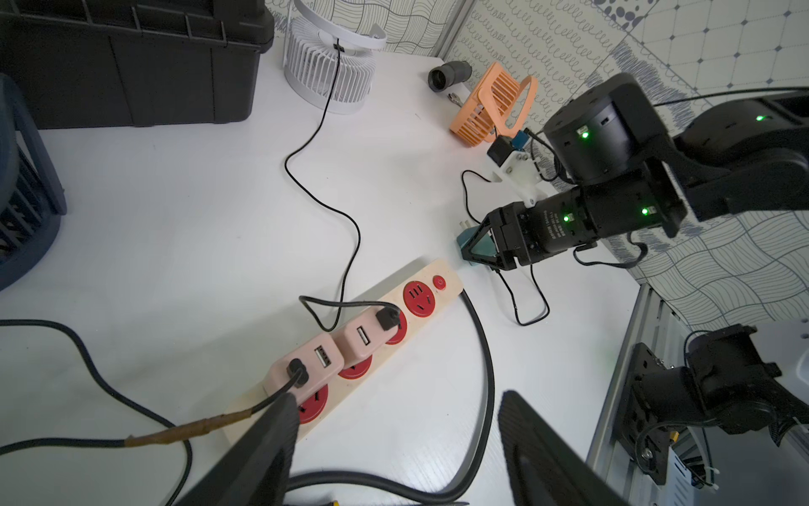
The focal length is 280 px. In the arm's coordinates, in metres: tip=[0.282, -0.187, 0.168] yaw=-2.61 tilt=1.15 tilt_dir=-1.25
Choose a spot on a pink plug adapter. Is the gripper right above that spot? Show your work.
Pink plug adapter: at (369, 331)
Where the gripper would land: (312, 442)
Gap right in the image ≈ 0.013 m
Gap up in the image ≈ 0.056 m
Image right, in the arm's axes = (cos(yaw), sin(yaw)) = (cos(-2.61), sin(-2.61)) = (-0.862, -0.507)
Image up, in the arm's axes = (-sin(yaw), cos(yaw)) = (0.507, -0.862)
Move = gap right × image right + gap up × image up = 0.013 × (-0.862, -0.507) + 0.056 × (0.507, -0.862) = (0.017, -0.055) m
New position = tip + move = (0.282, -0.187) + (0.017, -0.055) = (0.299, -0.242) m
Distance to move = √(0.017² + (-0.055)²) = 0.058 m
Lined up (within 0.02 m)? 0.058 ≥ 0.02, so no
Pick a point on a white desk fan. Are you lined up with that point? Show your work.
White desk fan: at (313, 34)
Where the gripper would land: (312, 442)
Gap right in the image ≈ -0.087 m
Gap up in the image ≈ 0.404 m
Image right, in the arm's axes = (cos(yaw), sin(yaw)) = (cos(-2.61), sin(-2.61)) = (-0.862, -0.507)
Image up, in the arm's axes = (-sin(yaw), cos(yaw)) = (0.507, -0.862)
Move = gap right × image right + gap up × image up = -0.087 × (-0.862, -0.507) + 0.404 × (0.507, -0.862) = (0.280, -0.304) m
New position = tip + move = (0.282, -0.187) + (0.280, -0.304) = (0.562, -0.491) m
Distance to move = √(0.280² + (-0.304)²) = 0.413 m
Lined up (within 0.02 m)? 0.413 ≥ 0.02, so no
